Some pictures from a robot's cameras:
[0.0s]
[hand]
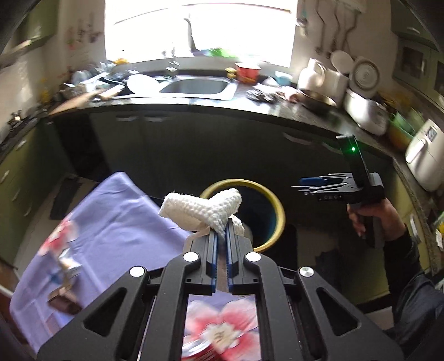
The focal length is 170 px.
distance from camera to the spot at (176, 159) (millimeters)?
Approximately 852 millimeters.

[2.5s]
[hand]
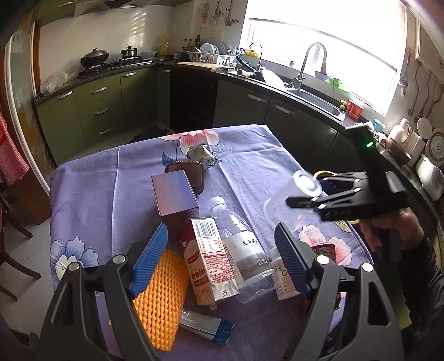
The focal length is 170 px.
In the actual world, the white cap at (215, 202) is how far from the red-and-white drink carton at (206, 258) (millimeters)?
Approximately 113 millimeters.

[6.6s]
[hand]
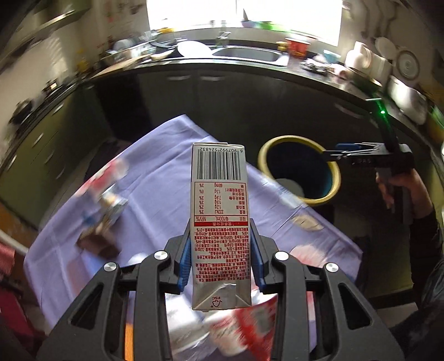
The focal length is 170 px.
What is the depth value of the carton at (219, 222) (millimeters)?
Approximately 96 millimeters.

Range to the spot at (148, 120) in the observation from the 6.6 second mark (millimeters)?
Approximately 1074 millimeters.

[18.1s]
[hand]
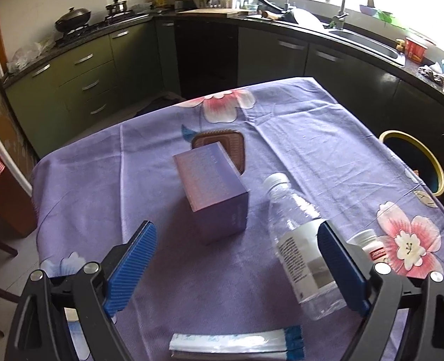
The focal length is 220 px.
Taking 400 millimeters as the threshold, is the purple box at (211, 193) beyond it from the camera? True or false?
False.

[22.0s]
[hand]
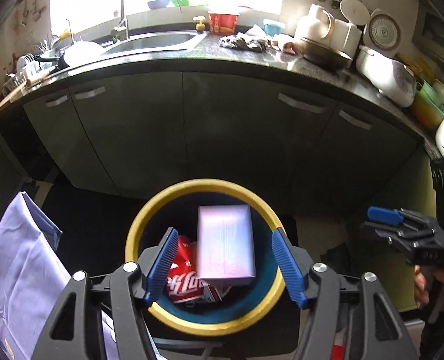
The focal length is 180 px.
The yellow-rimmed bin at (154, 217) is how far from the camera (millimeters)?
Approximately 268 millimeters.

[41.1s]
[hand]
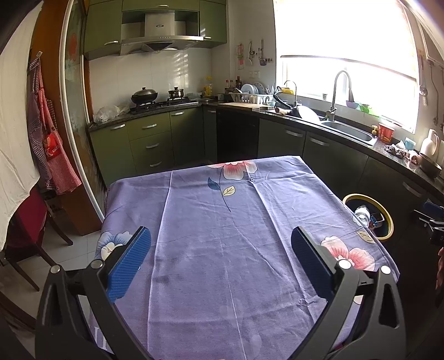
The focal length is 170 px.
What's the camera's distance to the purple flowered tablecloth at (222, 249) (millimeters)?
Approximately 302 millimeters.

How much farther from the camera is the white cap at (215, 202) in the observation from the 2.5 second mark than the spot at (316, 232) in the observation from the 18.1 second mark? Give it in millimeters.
97 millimeters.

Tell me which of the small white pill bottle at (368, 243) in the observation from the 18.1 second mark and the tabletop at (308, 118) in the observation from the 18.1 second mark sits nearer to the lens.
The small white pill bottle.

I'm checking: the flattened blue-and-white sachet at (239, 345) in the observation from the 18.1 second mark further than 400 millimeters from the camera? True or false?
False.

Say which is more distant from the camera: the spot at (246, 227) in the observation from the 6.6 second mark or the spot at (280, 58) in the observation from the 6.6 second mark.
The spot at (280, 58) in the observation from the 6.6 second mark.

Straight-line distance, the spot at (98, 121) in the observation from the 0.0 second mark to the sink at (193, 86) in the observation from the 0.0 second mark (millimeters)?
Approximately 618 millimeters.

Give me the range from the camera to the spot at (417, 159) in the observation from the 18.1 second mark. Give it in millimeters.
Approximately 435 millimeters.

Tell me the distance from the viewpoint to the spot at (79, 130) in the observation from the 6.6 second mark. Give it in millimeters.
Approximately 1180 millimeters.

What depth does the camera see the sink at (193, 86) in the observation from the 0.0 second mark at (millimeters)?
Approximately 928 millimeters.

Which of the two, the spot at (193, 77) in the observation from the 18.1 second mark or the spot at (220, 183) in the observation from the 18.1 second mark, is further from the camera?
The spot at (193, 77) in the observation from the 18.1 second mark.

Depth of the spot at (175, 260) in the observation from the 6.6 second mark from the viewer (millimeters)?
Approximately 74 millimeters.

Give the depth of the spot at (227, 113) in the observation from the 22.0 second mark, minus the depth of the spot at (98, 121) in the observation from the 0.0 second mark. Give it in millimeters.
-281 millimeters.

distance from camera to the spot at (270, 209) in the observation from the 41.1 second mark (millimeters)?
Approximately 391 millimeters.

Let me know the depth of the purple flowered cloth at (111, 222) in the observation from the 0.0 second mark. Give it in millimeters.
Approximately 333 millimeters.

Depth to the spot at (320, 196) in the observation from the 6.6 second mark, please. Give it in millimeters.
Approximately 437 millimeters.

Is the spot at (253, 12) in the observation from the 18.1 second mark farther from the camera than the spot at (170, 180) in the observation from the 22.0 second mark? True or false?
True.

